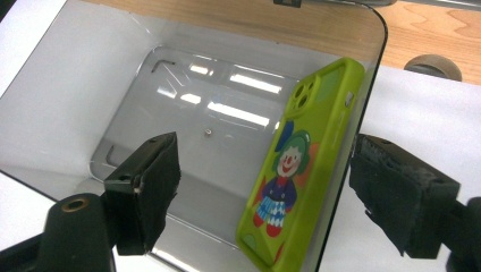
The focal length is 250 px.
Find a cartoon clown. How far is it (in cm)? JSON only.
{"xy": [279, 195], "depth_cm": 17.0}
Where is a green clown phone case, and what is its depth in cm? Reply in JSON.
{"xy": [278, 222], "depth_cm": 15.6}
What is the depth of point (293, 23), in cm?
26.1
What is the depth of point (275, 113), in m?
0.236
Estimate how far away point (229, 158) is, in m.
0.231
